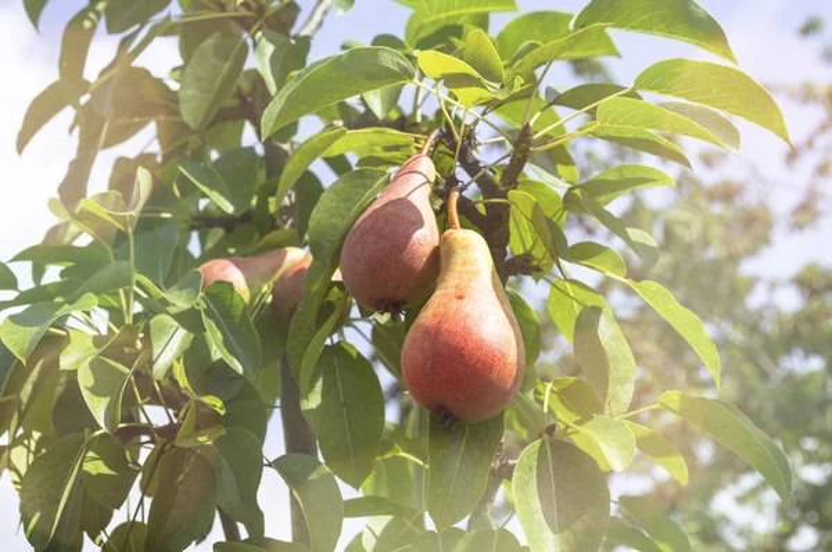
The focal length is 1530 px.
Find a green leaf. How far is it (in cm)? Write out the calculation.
Position in the image: (714, 90)
Opposite edges: (646, 68), (782, 115)
Span in pixels = sqrt((782 - 646)^2 + (115 - 68)^2) = 144 px
Real span: about 8.4 cm
Depth = focal length * real span / span in pixels = 1530 * 8.4 / 144 = 89.2 cm
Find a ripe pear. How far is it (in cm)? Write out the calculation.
Position in the image: (465, 337)
Opposite edges: (462, 420), (468, 230)
Span in pixels = sqrt((468 - 462)^2 + (420 - 230)^2) = 190 px
Real span: about 10.1 cm
Depth = focal length * real span / span in pixels = 1530 * 10.1 / 190 = 81.3 cm
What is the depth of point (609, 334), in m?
0.98
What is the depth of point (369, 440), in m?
0.97
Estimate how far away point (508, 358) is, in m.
0.82
